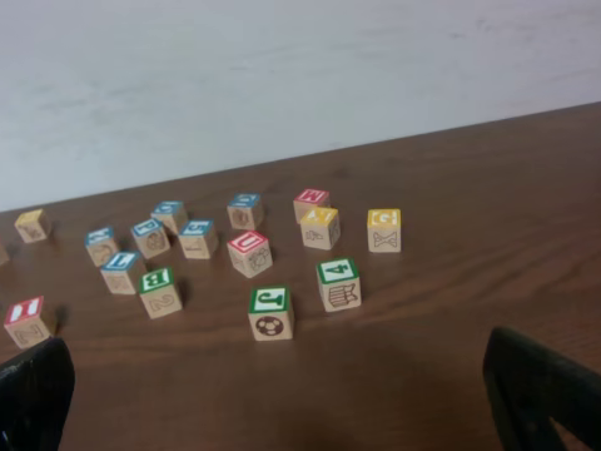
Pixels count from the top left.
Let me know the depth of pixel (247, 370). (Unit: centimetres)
I'd estimate 30.0 cm.

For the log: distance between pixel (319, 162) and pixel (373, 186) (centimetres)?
That's roughly 11.4 cm.

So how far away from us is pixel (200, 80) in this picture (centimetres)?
Roughly 55.0 cm.

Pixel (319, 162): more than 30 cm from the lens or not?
Yes.

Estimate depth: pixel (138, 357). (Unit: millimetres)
322 mm from the camera.

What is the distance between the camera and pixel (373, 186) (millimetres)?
Pixel (373, 186) sits about 510 mm away.

